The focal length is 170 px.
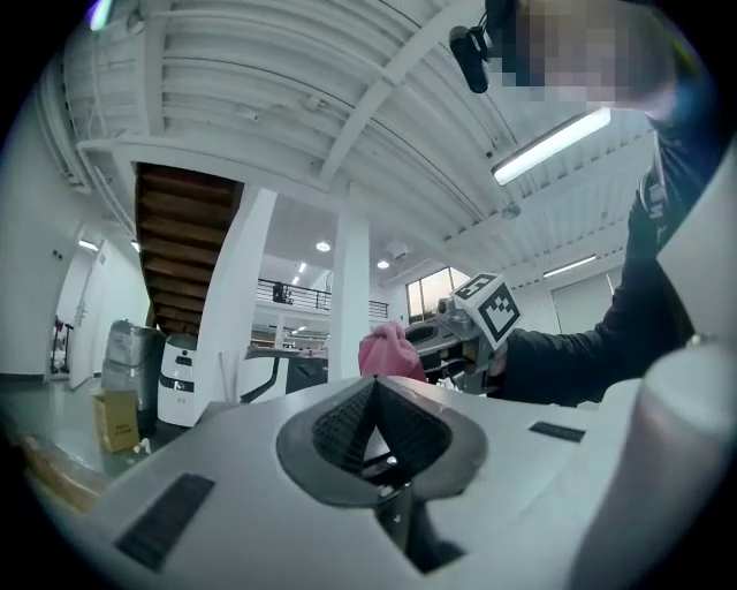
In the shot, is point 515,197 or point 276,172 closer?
point 276,172

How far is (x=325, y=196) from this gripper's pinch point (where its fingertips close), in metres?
1.687

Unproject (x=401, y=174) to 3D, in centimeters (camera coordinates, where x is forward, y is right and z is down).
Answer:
(151.3, 29.1, -112.6)

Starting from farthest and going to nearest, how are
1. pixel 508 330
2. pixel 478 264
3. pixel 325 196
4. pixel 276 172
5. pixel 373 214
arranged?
1. pixel 478 264
2. pixel 373 214
3. pixel 325 196
4. pixel 276 172
5. pixel 508 330

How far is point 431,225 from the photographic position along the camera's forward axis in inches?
86.54

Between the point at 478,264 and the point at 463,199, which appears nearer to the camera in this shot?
the point at 463,199

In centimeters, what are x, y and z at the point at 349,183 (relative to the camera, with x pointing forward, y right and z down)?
(160.5, -22.5, -107.5)

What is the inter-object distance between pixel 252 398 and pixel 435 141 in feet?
8.331

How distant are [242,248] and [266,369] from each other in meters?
1.033

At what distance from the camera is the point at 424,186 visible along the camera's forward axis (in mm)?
1624

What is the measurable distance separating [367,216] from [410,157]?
67.7cm

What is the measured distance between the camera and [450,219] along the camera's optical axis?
6.804ft

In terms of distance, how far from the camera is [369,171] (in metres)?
1.486

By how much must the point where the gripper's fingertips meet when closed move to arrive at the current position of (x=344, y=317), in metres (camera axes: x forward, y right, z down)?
(1.042, -0.188, 0.136)

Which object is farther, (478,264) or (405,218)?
(478,264)

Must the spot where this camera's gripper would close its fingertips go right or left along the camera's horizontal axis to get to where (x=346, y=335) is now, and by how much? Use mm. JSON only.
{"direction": "left", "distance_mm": 176}

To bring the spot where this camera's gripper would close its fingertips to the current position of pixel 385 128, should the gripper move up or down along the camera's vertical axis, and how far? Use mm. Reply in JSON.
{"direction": "up", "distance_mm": 1338}

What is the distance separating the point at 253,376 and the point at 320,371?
54.2cm

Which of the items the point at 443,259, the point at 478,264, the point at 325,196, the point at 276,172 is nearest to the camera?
the point at 276,172

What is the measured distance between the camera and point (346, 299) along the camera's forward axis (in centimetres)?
119.9

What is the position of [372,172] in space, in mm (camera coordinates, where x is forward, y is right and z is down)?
(1497, 9, -1133)

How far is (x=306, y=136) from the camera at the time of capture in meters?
1.126

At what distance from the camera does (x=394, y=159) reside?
4.473 ft

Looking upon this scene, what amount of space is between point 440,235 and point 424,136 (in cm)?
146.7

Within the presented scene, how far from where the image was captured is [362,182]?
161.1cm

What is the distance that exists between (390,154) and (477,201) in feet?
3.797

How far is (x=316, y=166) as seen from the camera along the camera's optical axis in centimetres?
137.9
